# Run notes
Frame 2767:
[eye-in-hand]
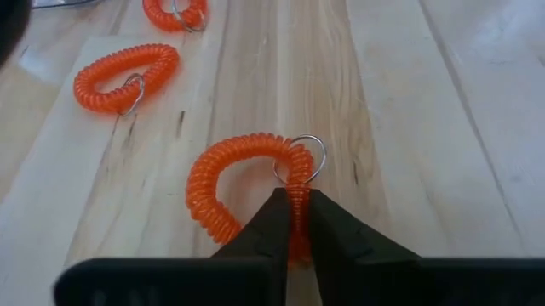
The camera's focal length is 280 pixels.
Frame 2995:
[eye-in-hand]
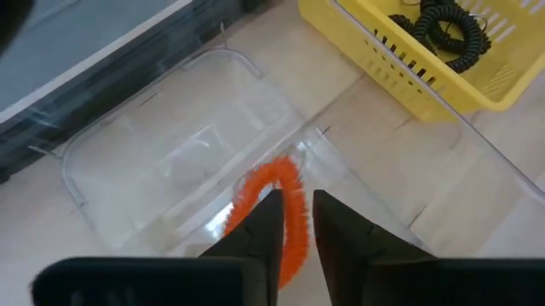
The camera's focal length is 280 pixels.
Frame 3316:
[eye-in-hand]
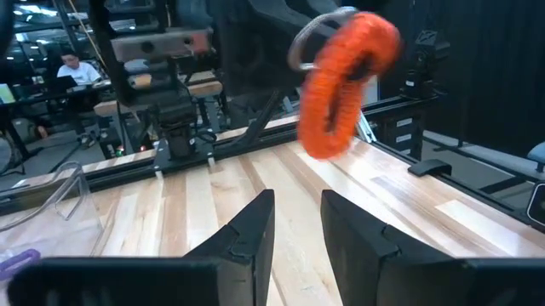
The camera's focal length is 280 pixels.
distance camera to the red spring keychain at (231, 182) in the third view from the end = 100 mm
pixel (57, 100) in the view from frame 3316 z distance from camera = 3329 mm
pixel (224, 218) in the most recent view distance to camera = 396 mm
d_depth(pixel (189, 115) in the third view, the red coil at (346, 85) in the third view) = 447 mm
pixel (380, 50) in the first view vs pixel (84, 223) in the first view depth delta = 24 mm
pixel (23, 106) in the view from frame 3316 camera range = 3257 mm
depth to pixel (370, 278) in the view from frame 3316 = 65 mm
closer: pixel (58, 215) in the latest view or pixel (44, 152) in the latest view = pixel (58, 215) in the latest view
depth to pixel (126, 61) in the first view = 131 mm
